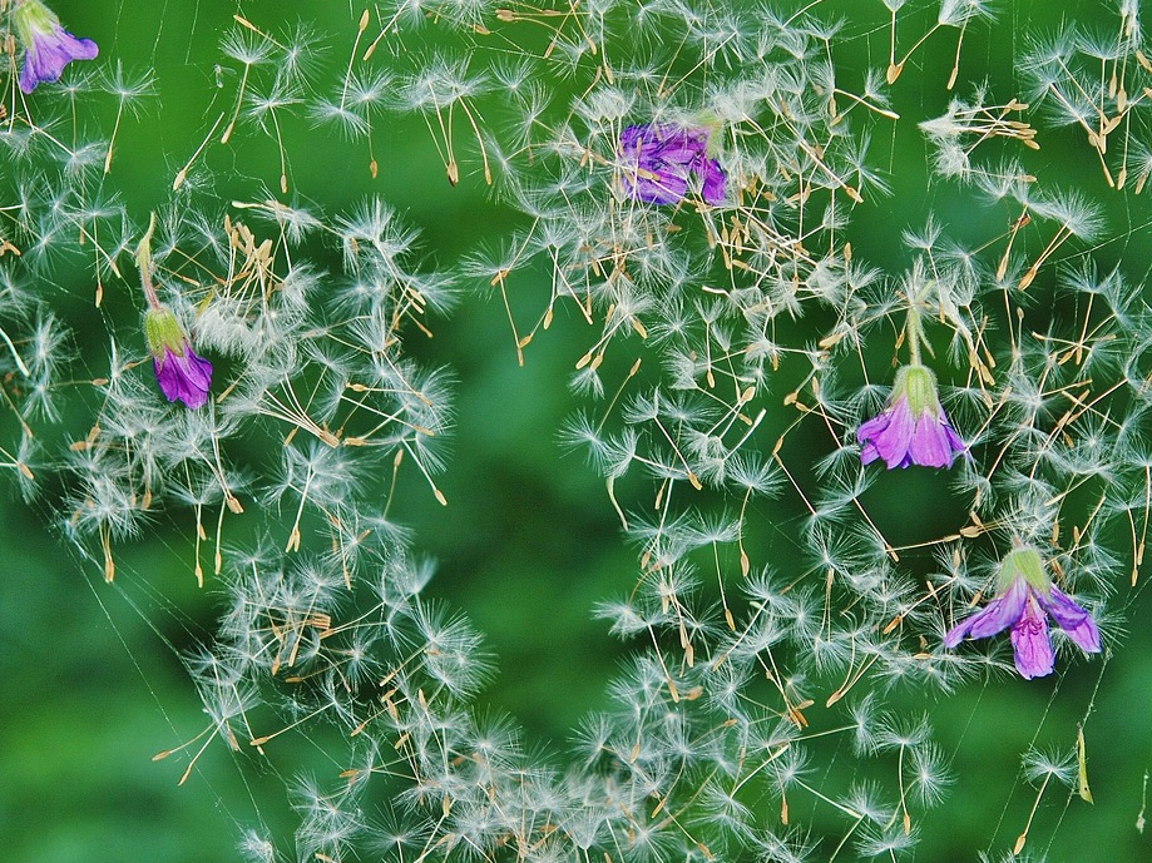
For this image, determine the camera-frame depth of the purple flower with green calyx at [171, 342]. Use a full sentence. Judging by eye, the purple flower with green calyx at [171, 342] is 151 millimeters from the camera.
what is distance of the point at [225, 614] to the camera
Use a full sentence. The range from the camera to the point at [225, 614] is 161 millimeters.
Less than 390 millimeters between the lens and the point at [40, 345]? yes
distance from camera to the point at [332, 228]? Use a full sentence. Judging by eye, the point at [332, 228] is 156 millimeters from the camera.
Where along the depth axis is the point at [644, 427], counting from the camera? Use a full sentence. In this image, the depth of the point at [644, 427] is roughly 157 millimeters.
